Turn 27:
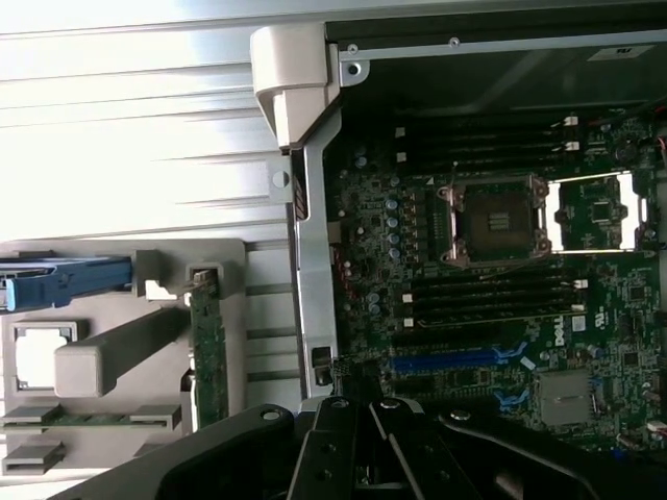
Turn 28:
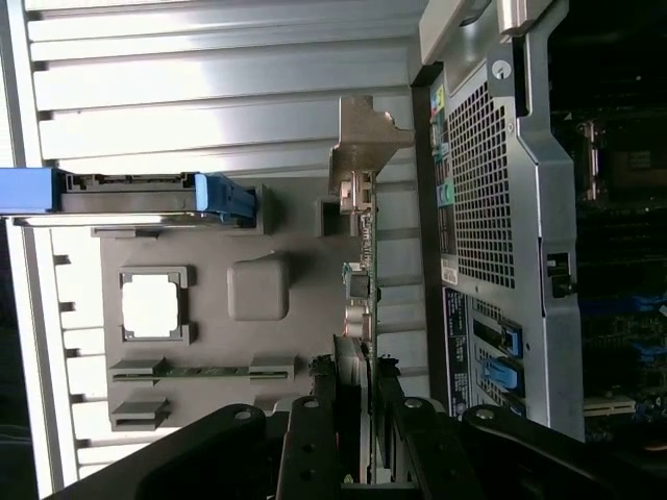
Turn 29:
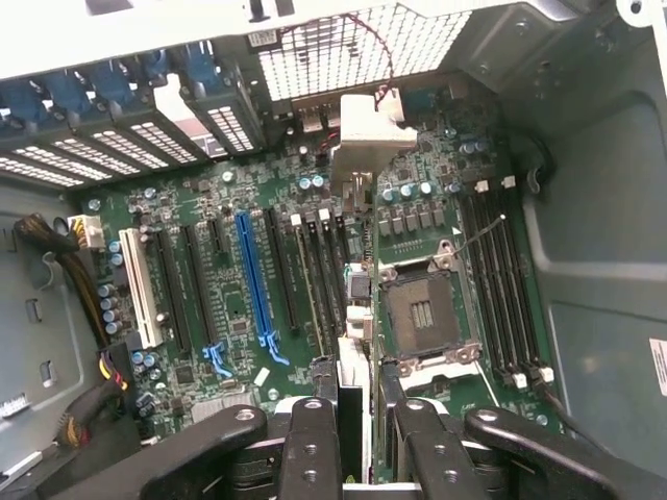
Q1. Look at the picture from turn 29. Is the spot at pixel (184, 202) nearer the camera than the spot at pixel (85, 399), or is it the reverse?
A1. the spot at pixel (85, 399)

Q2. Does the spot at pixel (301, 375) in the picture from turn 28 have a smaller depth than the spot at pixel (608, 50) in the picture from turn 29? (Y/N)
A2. N

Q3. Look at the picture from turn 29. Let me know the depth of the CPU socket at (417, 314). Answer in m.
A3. 0.307 meters

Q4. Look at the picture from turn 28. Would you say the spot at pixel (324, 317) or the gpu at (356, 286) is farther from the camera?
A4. the spot at pixel (324, 317)

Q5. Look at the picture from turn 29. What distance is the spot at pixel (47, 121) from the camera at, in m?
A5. 0.193 meters

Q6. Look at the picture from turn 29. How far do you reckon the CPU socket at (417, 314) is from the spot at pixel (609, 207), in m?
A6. 0.140 meters

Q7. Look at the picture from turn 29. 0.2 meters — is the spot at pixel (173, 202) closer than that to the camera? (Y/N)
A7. N

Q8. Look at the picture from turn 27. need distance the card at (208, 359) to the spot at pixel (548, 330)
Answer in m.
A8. 0.288 meters

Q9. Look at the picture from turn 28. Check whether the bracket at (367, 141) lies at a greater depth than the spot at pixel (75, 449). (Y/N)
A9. N

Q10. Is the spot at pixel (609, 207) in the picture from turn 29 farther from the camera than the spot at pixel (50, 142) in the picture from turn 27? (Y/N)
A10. N

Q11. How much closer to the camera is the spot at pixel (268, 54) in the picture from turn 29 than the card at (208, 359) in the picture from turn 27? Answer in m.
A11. 0.104 meters

